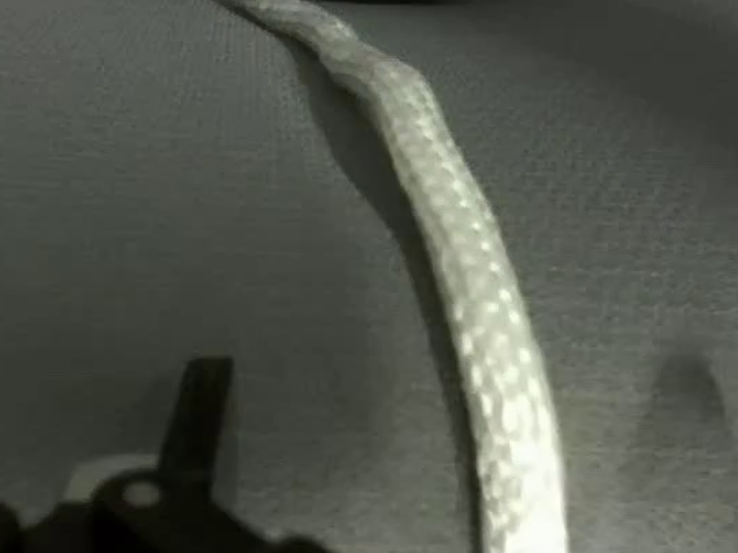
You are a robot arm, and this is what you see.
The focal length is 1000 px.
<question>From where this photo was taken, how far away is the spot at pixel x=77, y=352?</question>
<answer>about 16.9 centimetres</answer>
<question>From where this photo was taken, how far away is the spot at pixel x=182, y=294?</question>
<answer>about 18.0 centimetres</answer>
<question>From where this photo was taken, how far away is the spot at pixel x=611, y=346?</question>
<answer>about 18.1 centimetres</answer>
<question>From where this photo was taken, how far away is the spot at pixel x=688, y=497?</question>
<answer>about 16.9 centimetres</answer>
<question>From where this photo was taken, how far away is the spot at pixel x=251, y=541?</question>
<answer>about 10.2 centimetres</answer>
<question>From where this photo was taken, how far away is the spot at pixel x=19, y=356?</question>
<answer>about 16.8 centimetres</answer>
